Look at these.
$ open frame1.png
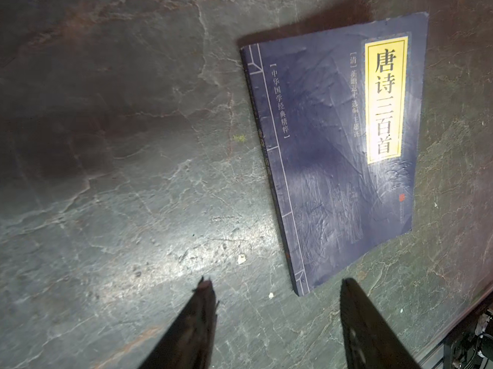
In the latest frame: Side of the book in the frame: right.
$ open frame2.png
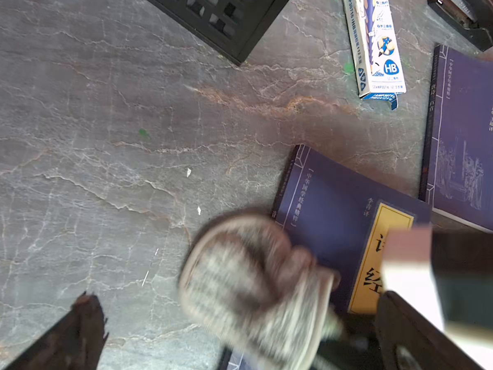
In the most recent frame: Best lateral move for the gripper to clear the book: left.
